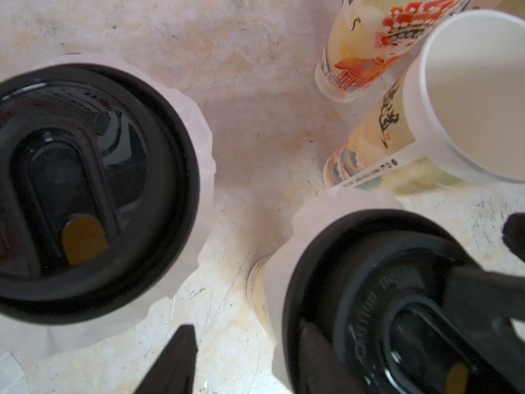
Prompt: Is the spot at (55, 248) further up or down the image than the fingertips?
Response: Up

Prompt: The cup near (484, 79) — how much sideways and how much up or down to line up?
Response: Right 150 millimeters, up 64 millimeters

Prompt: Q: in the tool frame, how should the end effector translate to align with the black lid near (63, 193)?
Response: Left 59 millimeters, up 45 millimeters

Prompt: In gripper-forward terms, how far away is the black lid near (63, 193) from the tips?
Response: 16 millimeters

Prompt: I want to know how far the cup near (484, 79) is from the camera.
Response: 172 millimeters

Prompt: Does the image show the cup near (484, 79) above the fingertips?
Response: Yes

